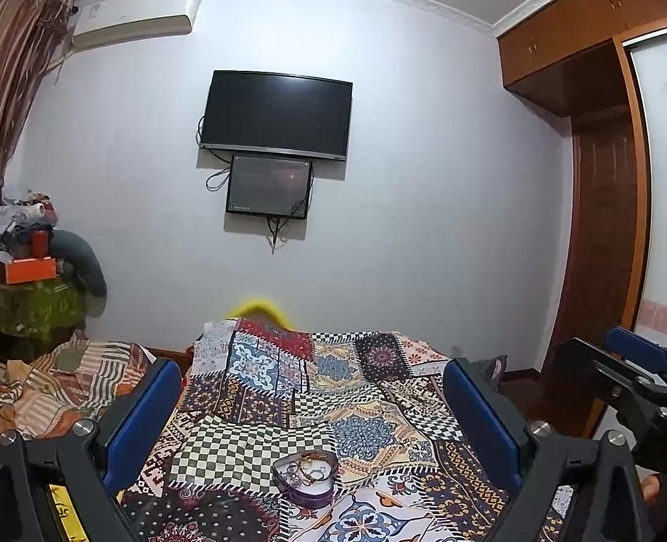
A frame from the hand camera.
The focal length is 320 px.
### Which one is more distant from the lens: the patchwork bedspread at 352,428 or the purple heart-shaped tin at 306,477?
The patchwork bedspread is deeper.

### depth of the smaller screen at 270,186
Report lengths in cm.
144.4 cm.

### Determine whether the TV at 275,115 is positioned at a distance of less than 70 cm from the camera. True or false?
false

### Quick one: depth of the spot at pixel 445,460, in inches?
Its depth is about 17.5 in.

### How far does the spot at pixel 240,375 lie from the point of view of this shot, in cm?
The depth is 67.2 cm.

